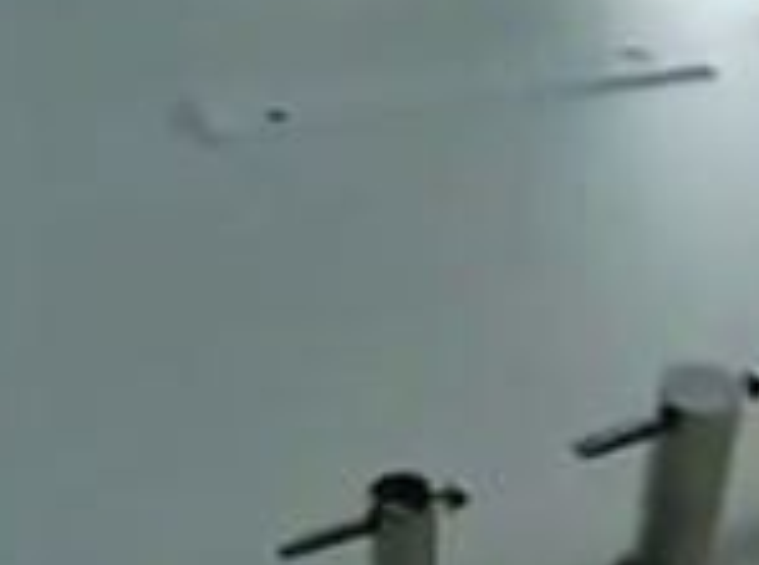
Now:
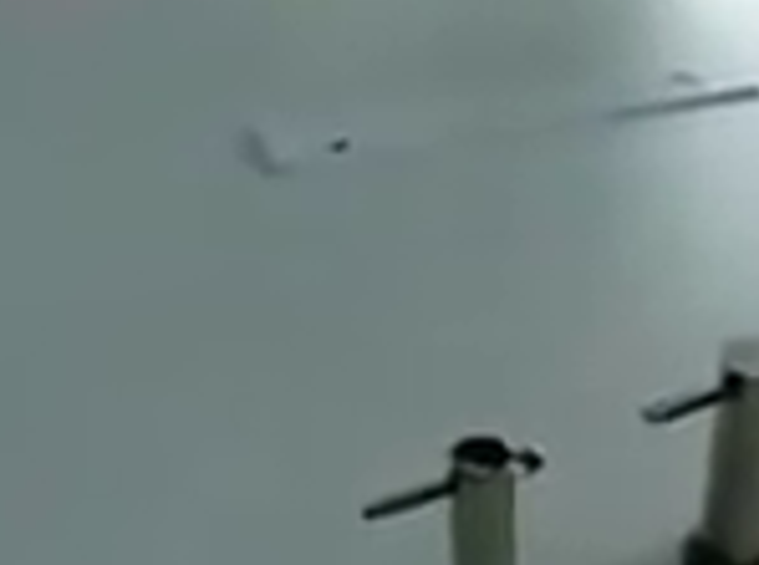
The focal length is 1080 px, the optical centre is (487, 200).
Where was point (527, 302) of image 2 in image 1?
[461, 295]
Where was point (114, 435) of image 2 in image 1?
[33, 430]
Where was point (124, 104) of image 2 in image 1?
[60, 64]
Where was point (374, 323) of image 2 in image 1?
[303, 313]
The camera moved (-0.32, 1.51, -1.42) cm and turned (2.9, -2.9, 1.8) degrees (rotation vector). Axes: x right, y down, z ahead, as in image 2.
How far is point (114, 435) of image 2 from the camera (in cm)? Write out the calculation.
Match in image 1: (33, 430)
Lens distortion: too large to triangulate
Depth by eye: about 31.5 cm
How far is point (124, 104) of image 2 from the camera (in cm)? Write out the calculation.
Match in image 1: (60, 64)
Lens distortion: too large to triangulate
Depth by eye: about 60.1 cm
